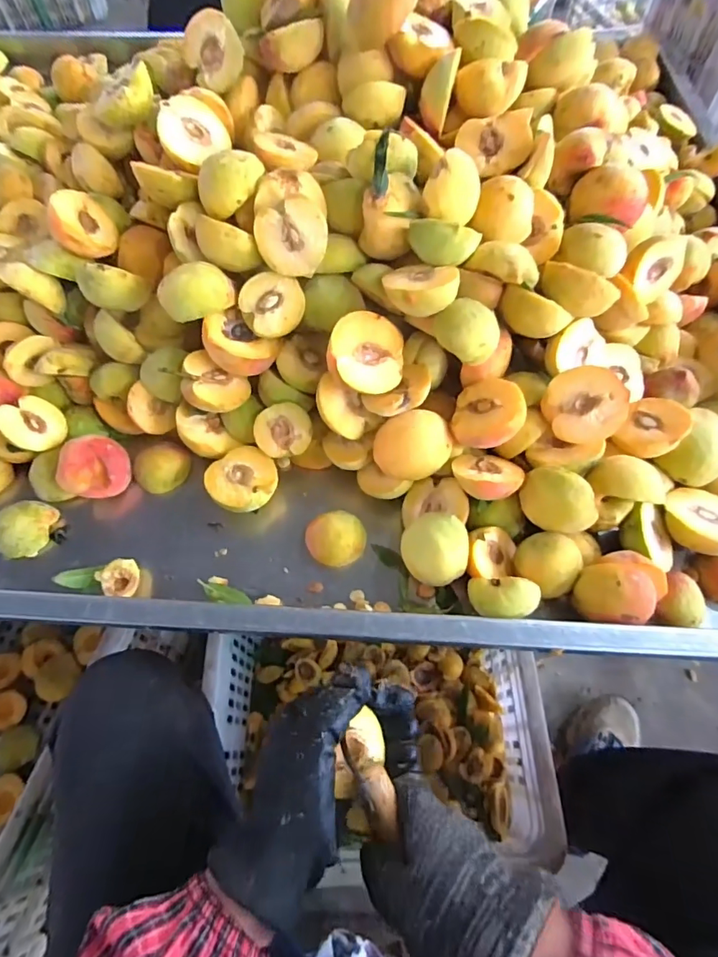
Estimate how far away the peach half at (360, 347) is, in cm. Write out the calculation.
Edges: (365, 310), (365, 394)
True size ≈ 7.6 cm
Apparent size = 394 - 310 = 84 px
Focal length ≈ 480 px
Distance from the camera = focal length * true size / apparent size = 480 * 7.6 / 84 = 43.4 cm
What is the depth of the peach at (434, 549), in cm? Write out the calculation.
Edges: (434, 512), (434, 587)
True size ≈ 6.7 cm
Apparent size = 587 - 512 = 75 px
Distance from the camera = focal length * true size / apparent size = 480 * 6.7 / 75 = 42.9 cm
